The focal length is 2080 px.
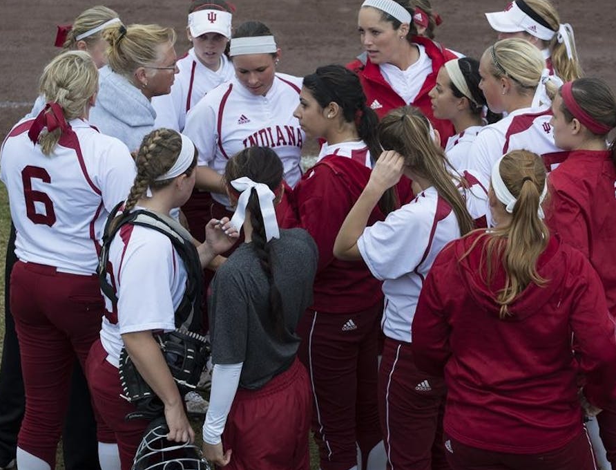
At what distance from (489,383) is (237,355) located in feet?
2.62

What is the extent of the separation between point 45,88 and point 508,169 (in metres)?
2.26

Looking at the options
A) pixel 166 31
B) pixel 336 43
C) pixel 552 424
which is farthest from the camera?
pixel 336 43

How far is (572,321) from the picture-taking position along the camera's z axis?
20.3 ft

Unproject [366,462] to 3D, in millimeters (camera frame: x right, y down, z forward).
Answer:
(247, 962, 8779)

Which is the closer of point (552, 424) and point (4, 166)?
point (552, 424)

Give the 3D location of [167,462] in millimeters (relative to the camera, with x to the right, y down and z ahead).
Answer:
(-450, 728, 6646)

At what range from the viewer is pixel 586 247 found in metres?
7.04

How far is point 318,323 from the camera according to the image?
8195 mm

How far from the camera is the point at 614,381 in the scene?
6444 mm

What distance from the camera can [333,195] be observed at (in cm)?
780

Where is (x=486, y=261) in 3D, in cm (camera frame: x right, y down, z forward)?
(53, 8, 617)

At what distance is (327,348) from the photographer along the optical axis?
820cm

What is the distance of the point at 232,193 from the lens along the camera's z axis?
22.8 feet

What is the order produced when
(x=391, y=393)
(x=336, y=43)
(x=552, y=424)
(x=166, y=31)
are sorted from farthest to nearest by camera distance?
(x=336, y=43) → (x=166, y=31) → (x=391, y=393) → (x=552, y=424)

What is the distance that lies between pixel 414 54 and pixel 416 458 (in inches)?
135

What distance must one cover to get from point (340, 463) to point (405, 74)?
2614 millimetres

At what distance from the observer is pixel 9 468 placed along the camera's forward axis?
9639 millimetres

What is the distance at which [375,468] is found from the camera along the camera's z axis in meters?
8.77

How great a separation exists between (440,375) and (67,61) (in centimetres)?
196

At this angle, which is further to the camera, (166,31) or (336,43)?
(336,43)

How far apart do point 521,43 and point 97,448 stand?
2.55 m

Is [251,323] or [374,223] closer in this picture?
[251,323]
